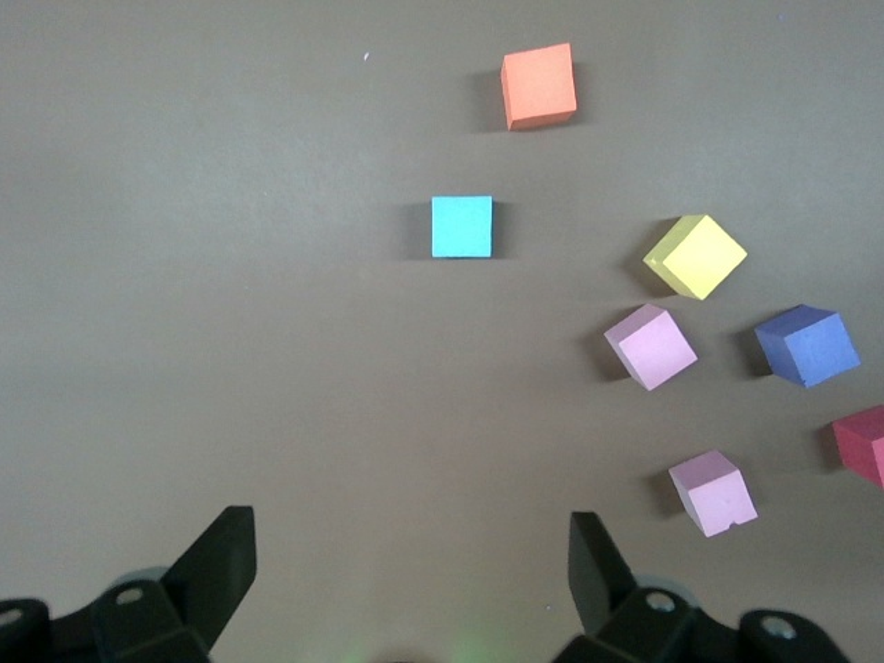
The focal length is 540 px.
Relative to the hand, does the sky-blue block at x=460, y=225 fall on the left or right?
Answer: Right, as far as I can tell.
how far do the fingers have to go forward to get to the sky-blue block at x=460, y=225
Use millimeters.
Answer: Around 377 mm to go.
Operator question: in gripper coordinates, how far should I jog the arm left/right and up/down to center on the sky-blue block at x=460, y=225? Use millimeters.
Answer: Go 24 mm right and 140 mm up.
